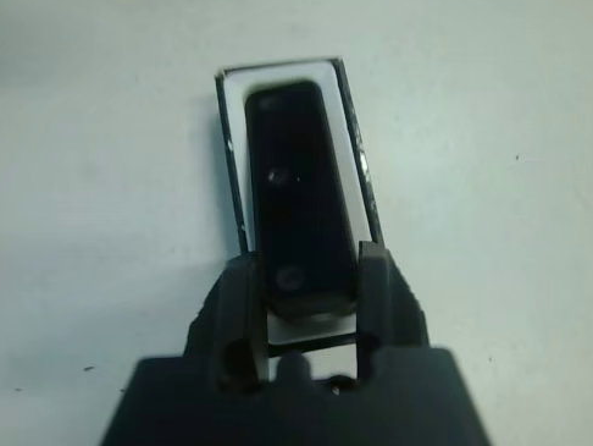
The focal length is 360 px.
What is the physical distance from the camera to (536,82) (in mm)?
177

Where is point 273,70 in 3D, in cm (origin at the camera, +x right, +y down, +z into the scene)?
(-0.8, -5.6, 14.4)

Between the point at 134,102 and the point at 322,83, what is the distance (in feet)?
0.261

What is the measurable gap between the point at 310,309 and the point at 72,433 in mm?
98

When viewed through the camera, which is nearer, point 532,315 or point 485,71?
point 532,315

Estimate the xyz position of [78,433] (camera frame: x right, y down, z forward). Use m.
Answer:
(-0.078, 0.074, 0.121)

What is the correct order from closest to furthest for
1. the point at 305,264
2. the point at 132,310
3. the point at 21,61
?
the point at 305,264 → the point at 132,310 → the point at 21,61

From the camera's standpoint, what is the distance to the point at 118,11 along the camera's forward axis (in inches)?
6.84

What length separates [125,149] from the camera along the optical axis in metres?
0.154

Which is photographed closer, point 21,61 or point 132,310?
point 132,310

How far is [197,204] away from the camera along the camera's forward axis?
0.490 ft

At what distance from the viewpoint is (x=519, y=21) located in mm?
187

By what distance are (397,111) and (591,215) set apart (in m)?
0.098

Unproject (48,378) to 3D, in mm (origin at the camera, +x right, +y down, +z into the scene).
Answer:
(-90, 56, 126)

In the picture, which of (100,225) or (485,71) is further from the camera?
(485,71)

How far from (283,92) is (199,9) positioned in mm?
73

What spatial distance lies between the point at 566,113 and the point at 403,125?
0.080m

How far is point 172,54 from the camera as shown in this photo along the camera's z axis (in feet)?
0.554

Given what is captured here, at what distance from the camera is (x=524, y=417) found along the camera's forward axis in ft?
0.434

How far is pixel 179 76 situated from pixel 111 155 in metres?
0.045

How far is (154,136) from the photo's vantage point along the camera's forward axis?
0.157 meters

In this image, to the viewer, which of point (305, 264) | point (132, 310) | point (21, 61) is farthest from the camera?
point (21, 61)

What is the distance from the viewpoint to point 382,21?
18.2cm
